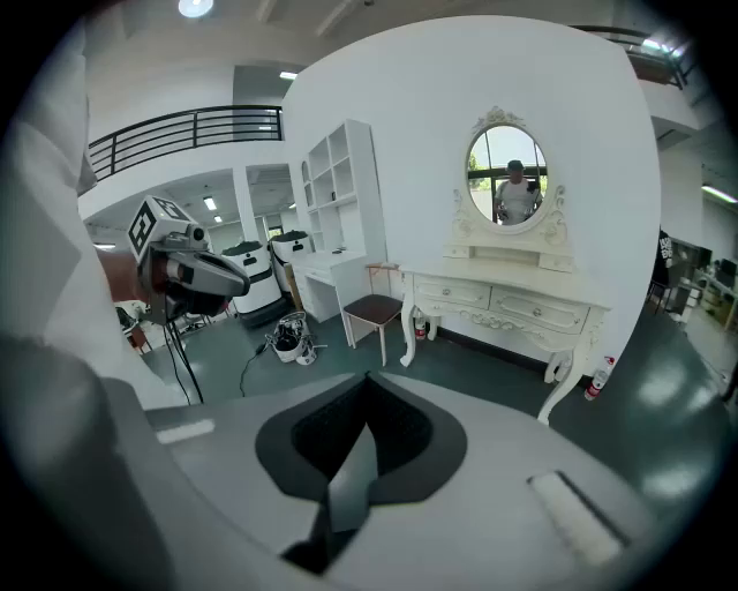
How far into the scene is the surface at 509,196, counting from the camera? A rough figure will do.
It's roughly 0.8 m from the lens.
Checking: how far is the surface at 392,152 from my camera right now? A rough figure will do.
About 1.3 m.
what depth is the drawers @ 507,301 at
A rough figure will do.
Looks like 0.7 m.
Could you estimate how far the surface at 363,284 is from the camera? A rough figure will do.
Close to 1.7 m.
which of the surface at 250,270 and the surface at 248,230 does the camera see from farther away
The surface at 248,230 sits farther back.
At what distance from the camera does the surface at 459,193 appear? A rough figure will do.
It's about 1.0 m away.
